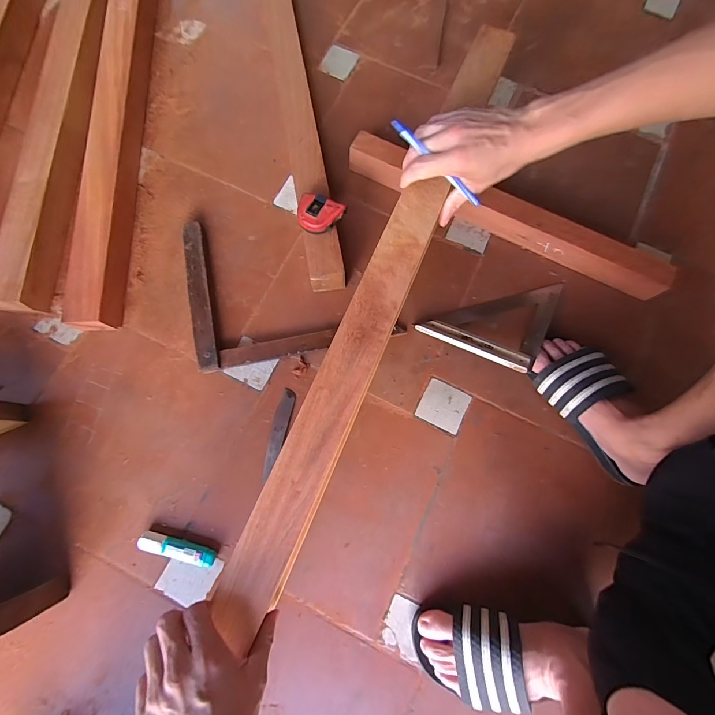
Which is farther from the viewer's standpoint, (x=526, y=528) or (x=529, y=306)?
(x=529, y=306)

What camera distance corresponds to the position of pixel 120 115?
1.919 ft

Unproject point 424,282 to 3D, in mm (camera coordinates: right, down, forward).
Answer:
(114, -127, 603)

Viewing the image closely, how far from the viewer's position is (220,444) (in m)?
0.540

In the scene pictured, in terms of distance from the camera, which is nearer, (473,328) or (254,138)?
(473,328)

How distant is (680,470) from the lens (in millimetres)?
362

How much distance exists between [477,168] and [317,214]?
0.783 ft

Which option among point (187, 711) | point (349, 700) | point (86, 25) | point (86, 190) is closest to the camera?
point (187, 711)

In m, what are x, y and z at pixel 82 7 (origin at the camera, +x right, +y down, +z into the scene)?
(-0.506, -0.646, 0.654)

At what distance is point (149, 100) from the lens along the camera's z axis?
0.668 m

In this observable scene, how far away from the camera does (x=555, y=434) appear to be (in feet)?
1.796

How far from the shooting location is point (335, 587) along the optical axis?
1.621 ft

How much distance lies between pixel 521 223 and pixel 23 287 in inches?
30.55

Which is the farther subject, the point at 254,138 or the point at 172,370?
the point at 254,138

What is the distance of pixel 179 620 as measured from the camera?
329 mm

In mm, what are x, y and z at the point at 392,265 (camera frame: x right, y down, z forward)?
(43, -112, 435)

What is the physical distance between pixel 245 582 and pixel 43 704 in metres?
0.382

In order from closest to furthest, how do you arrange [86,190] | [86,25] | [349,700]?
[349,700] → [86,190] → [86,25]

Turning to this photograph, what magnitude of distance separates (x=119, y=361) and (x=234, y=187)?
357mm

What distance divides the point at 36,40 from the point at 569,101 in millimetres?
954

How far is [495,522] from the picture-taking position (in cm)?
51.4

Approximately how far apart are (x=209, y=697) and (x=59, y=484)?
0.405 m

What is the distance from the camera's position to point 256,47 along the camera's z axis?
68.2 centimetres
